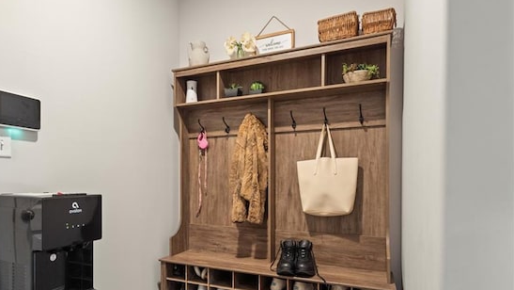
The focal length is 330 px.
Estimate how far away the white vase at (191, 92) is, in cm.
260.0
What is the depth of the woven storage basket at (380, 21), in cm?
199.5
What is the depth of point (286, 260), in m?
2.06
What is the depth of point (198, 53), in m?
2.57
